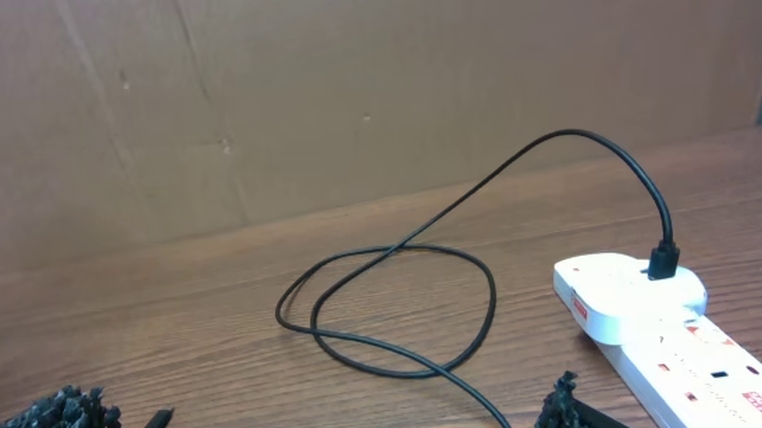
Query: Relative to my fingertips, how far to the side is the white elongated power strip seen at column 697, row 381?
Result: 0.208 m to the right
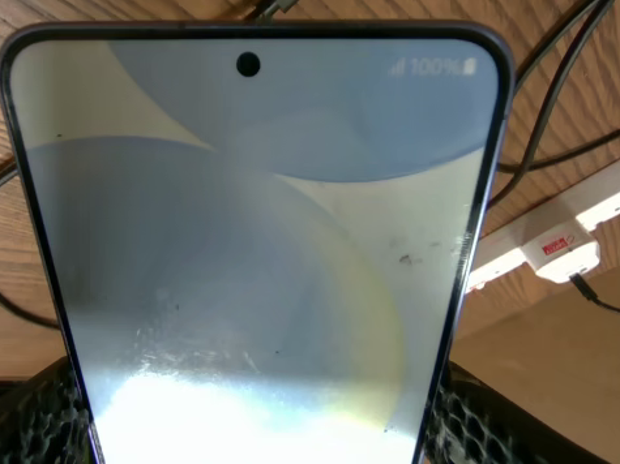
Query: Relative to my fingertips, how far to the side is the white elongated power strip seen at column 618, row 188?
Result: 0.284 m to the right
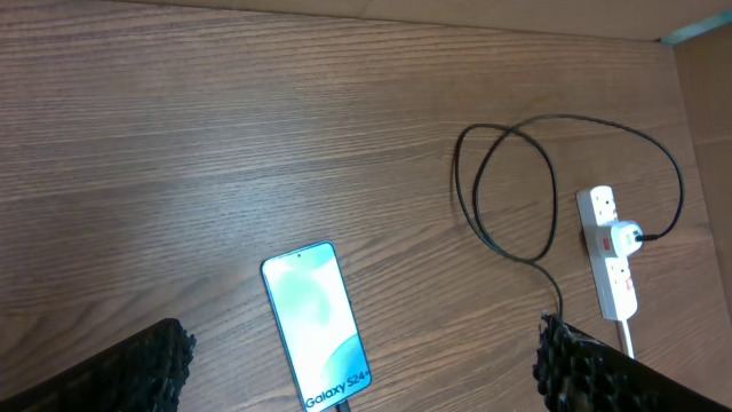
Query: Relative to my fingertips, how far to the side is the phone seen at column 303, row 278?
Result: 0.062 m to the left
